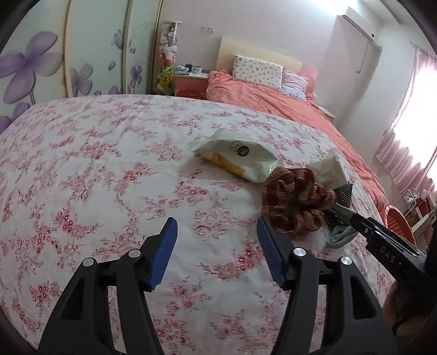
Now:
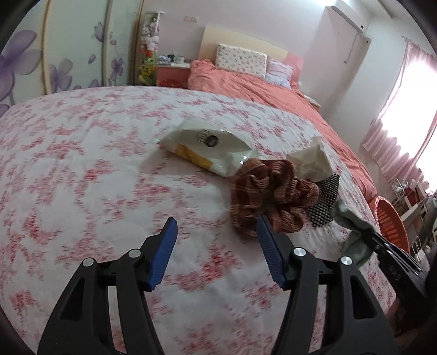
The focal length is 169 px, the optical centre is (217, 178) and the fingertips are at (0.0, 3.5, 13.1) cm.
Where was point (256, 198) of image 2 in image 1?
[284, 200]
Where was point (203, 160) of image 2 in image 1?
[236, 167]
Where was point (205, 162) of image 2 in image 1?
[238, 170]
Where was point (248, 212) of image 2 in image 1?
[277, 212]
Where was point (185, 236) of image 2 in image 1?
[222, 232]
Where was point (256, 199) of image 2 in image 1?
[283, 201]
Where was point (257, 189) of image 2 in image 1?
[285, 192]
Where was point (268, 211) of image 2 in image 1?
[292, 212]
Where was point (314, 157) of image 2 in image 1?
[330, 167]
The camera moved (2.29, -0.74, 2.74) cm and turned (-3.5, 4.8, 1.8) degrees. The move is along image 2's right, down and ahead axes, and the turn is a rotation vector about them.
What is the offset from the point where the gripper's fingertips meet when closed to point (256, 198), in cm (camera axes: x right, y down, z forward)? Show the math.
Same point in image 1: (284, 200)
Lens distortion: too large to triangulate
Estimated depth: about 15.7 cm
Right of the camera = (x - centre x) * depth / focal length = (256 - 217) * 15.7 / 169 = 3.6 cm
Down from the camera = (y - centre y) * depth / focal length = (198 - 178) * 15.7 / 169 = 1.9 cm
From the fingertips = (right, down, depth) - fingertips = (3.6, 1.9, 15.7) - (0.0, 3.5, 13.1) = (3.6, -1.6, 2.6) cm
Would the fingertips close on that exact spot? no
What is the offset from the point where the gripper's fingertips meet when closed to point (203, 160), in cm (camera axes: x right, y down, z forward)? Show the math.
Same point in image 1: (236, 167)
Lens distortion: small
With the camera's turn undone = (236, 167) rotated by (3.5, -4.8, -1.8) degrees = (221, 156)
Disparity in x = 221 - 203 = 18 px
Pixels from centre = 221 - 217 = 4 px
Depth = (focal length * move right - pixels from centre * move ahead) / disparity = (169 * 2.29 - 4 * 2.74) / 18 = (387.01 - 10.96) / 18 = 376.05 / 18 = 20.9 cm
Right of the camera = (x - centre x) * depth / focal length = (203 - 217) * 20.9 / 169 = -1.7 cm
Down from the camera = (y - centre y) * depth / focal length = (160 - 178) * 20.9 / 169 = -2.2 cm
From the fingertips = (right, down, depth) - fingertips = (-1.7, -2.2, 20.9) - (0.0, 3.5, 13.1) = (-1.7, -5.7, 7.8) cm
Would the fingertips close on that exact spot? no
